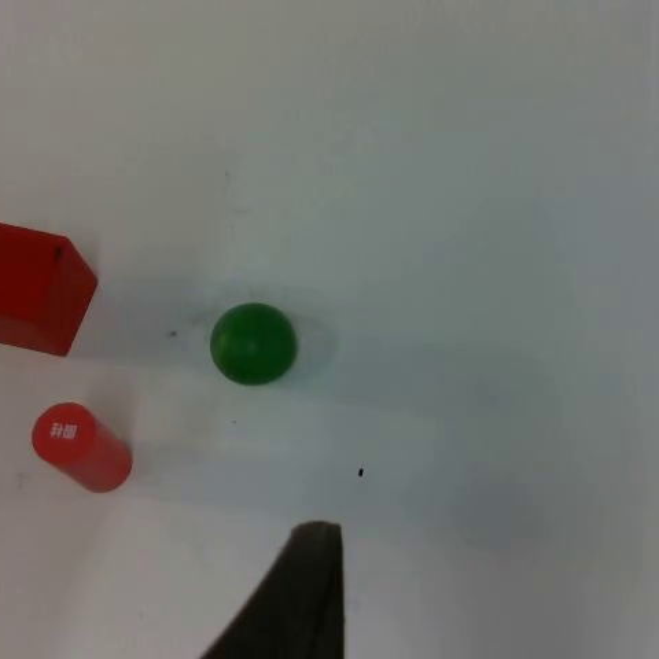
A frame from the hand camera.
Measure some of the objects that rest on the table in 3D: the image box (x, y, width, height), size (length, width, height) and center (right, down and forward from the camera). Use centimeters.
red cylinder: [32, 402, 100, 91], [2.9, 2.7, 6.0], [-11.6, 6.1, 41.1] cm
green ball: [210, 303, 88, 83], [4.1, 3.7, 4.0], [-3.8, 1.2, 44.0] cm

